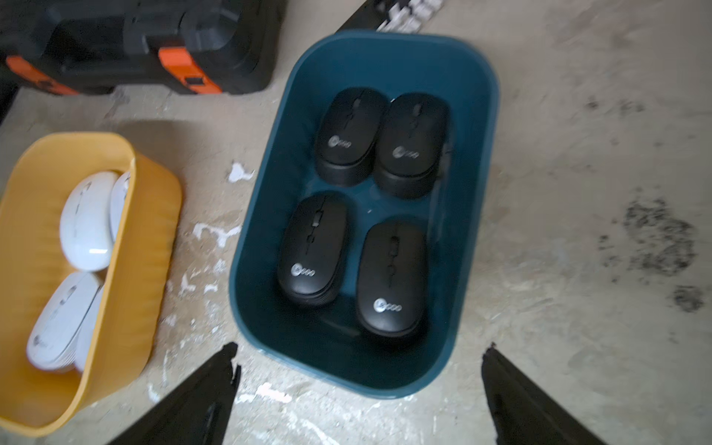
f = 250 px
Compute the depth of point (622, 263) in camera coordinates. The range from the camera to point (622, 263) is 19.8 cm.
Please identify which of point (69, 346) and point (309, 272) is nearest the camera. Of the two, point (69, 346) and point (309, 272), the one nearest the camera is point (309, 272).
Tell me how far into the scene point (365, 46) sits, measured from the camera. The z-distance from the camera to point (365, 46) is 21.2 cm.
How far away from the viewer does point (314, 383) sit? Point (314, 383) appears at a camera distance of 22.8 cm.
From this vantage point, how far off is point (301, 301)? Looking through the camera, point (301, 301) is about 21.5 cm away.
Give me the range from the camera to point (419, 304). From the viewpoint of this photo, point (419, 304) is 19.7 cm away.
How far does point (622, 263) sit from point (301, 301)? Between point (301, 301) and point (622, 263), the distance is 26.1 cm.
